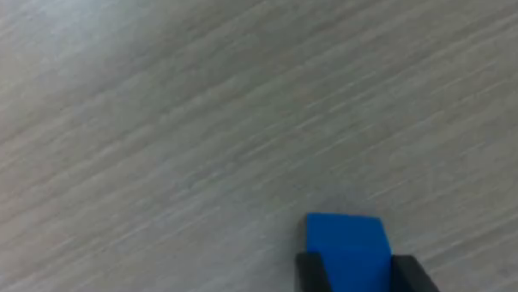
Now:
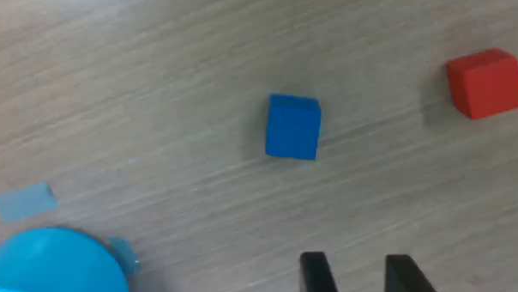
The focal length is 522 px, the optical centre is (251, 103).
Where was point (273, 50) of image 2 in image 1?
[301, 148]
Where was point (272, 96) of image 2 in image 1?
[309, 217]
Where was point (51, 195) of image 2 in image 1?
out of view
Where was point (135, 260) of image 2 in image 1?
out of view
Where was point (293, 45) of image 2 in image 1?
[331, 137]
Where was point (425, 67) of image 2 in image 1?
out of view
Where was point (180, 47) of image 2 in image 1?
[164, 161]
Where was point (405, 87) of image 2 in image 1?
[513, 179]
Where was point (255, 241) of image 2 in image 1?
out of view
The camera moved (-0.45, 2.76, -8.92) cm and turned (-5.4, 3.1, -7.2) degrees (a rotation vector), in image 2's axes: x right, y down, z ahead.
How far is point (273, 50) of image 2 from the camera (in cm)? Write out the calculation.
Same point in image 1: (301, 148)
Lens distortion: small
Without the rotation = (301, 148) rotated by (5.4, -3.1, 7.2) degrees = (270, 103)
Disparity in y = 103 - 50 = 53 px
Pixels from centre = 103 - 103 = 0 px
Depth = (focal length * move down - pixels from centre * move ahead) / disparity = (522 * 2.76 - 0 * (-8.92)) / 53 = (1440.72 - 0) / 53 = 1440.72 / 53 = 27.2 cm
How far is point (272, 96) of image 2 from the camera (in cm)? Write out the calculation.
Same point in image 1: (309, 217)
Lens distortion: small
Without the rotation = (309, 217) rotated by (5.4, -3.1, 7.2) degrees = (269, 171)
Disparity in y = 171 - 96 = 75 px
Pixels from centre = 171 - 103 = 68 px
Depth = (focal length * move down - pixels from centre * move ahead) / disparity = (522 * 2.76 - 68 * (-8.92)) / 75 = (1440.72 - (-606.56)) / 75 = 2047.28 / 75 = 27.3 cm
